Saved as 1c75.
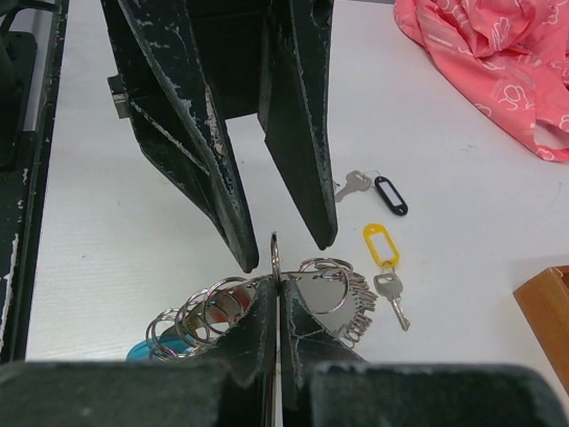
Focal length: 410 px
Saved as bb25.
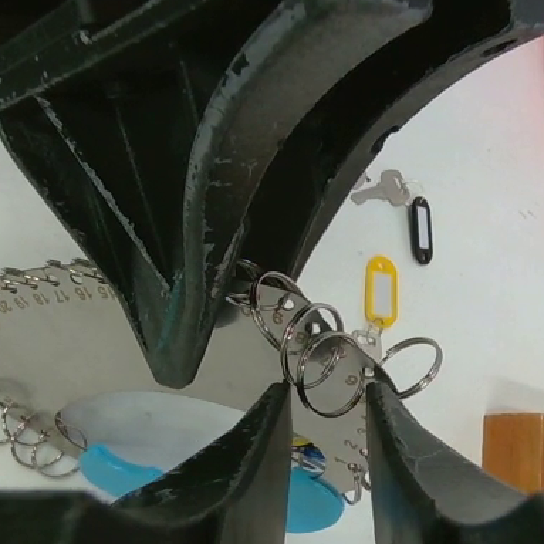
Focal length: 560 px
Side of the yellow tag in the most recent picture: right.
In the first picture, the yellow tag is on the right.
